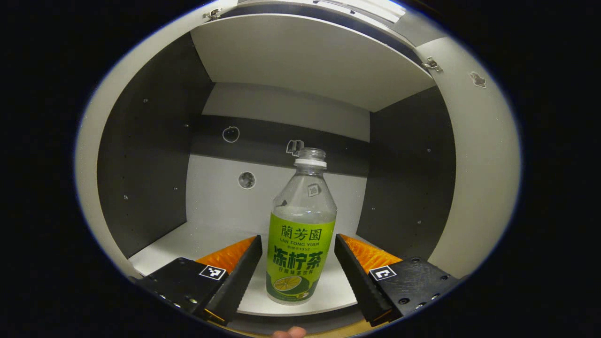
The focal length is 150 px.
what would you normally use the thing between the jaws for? holding a drink
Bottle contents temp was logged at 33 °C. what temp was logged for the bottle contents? 33 °C
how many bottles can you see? just one
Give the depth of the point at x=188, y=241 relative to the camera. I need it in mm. About 209 millimeters.
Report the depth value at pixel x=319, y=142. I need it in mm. I'd estimate 369 millimeters.
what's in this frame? A clear plastic bottle with a green label stands between two gripper jaws with orange parts, inside a cabinet-like box with white and dark panels.
